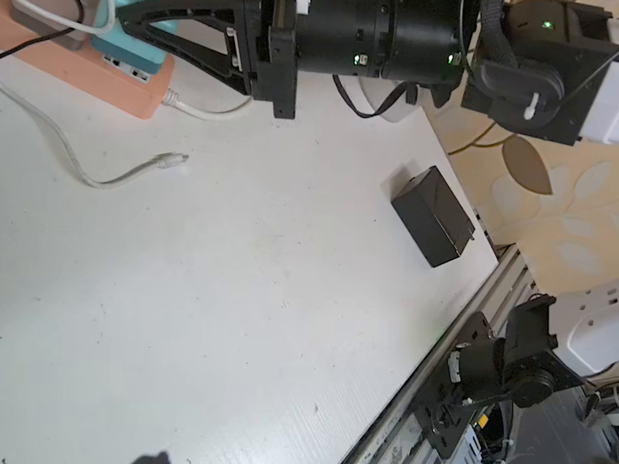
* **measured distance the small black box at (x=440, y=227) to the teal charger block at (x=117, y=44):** 37 cm.
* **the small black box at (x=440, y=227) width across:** 8 cm.
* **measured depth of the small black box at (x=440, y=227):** 54 cm.
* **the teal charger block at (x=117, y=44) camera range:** 30 cm.
